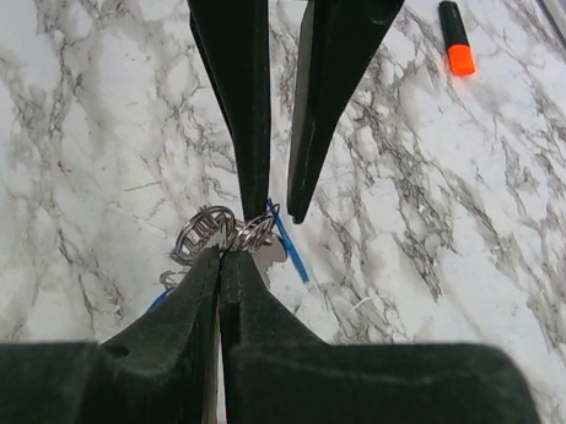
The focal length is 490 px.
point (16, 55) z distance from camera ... 41 cm
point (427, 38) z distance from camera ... 58 cm
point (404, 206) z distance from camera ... 48 cm
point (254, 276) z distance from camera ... 12 cm
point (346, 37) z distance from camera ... 12 cm
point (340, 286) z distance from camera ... 43 cm
